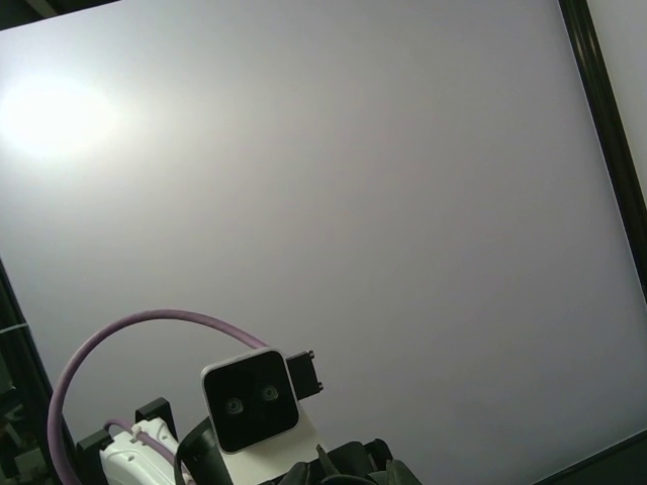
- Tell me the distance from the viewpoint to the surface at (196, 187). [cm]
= 67.8
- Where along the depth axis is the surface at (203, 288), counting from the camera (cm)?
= 68.1
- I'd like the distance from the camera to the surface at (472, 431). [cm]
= 73.9
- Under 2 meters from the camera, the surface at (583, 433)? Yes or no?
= Yes.
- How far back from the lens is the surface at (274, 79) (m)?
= 0.689
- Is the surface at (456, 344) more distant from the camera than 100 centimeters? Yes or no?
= No.
